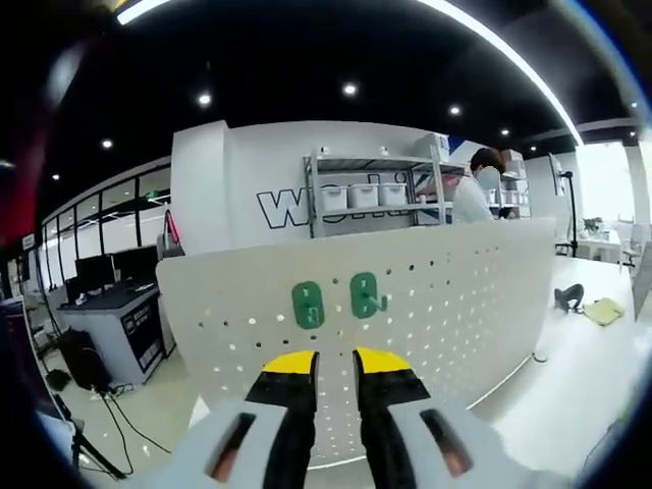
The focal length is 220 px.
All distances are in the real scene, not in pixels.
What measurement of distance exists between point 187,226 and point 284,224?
1.167m

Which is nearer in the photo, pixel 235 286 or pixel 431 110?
pixel 235 286

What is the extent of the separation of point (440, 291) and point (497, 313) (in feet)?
0.503

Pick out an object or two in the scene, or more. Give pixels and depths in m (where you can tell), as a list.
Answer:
- person [473,188]
- upright white pegboard [458,295]: 0.224 m
- white table [582,377]

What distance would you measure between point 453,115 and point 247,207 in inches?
139.10

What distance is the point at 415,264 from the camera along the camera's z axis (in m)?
0.203

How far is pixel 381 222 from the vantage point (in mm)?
2799

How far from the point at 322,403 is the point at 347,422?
0.190ft

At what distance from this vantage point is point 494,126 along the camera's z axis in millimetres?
2776

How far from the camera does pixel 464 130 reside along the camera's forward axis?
3064mm

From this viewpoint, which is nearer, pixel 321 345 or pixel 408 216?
pixel 321 345

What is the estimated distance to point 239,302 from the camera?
0.555ft

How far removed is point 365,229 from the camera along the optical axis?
2.757 metres

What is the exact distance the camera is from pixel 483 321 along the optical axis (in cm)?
24.4

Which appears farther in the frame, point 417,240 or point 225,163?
point 225,163

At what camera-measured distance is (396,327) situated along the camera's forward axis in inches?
8.14

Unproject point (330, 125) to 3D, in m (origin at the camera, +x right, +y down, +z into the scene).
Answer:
(-0.014, -1.664, 2.568)

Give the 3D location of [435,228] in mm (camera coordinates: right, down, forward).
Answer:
(108, -21, 205)
